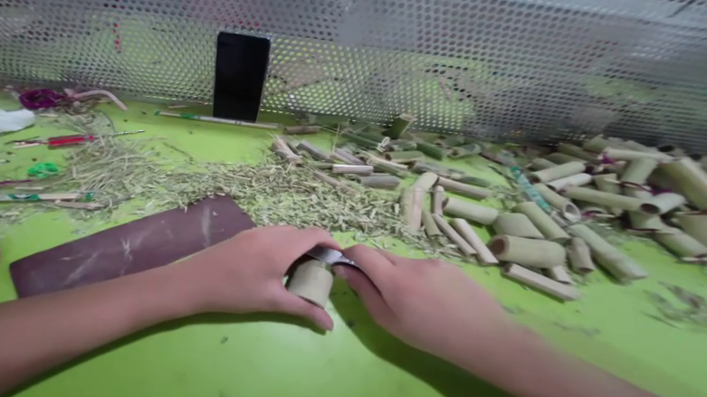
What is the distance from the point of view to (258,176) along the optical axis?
357 mm

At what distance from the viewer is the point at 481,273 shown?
373mm

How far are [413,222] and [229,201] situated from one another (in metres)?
0.223

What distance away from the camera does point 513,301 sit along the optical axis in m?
0.360

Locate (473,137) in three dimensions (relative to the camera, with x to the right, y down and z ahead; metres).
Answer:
(0.201, -0.149, 0.604)

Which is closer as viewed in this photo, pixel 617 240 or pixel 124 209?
pixel 124 209

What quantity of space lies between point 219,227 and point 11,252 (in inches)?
7.59

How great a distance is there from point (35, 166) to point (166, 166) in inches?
5.79

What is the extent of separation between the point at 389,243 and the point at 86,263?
31.3 centimetres

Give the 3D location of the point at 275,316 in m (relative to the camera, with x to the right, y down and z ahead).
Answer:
(-0.063, 0.125, 0.229)

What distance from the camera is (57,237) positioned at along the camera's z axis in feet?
0.695

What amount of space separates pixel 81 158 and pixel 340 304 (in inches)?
14.82

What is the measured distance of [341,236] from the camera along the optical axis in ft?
1.118

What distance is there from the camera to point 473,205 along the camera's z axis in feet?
1.405

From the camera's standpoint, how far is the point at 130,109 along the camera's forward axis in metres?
0.380

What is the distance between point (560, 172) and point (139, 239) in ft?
1.942

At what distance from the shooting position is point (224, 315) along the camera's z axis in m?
0.208

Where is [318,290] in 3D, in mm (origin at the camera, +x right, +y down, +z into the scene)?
(-31, 102, 250)

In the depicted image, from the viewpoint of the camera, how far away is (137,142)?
335 millimetres
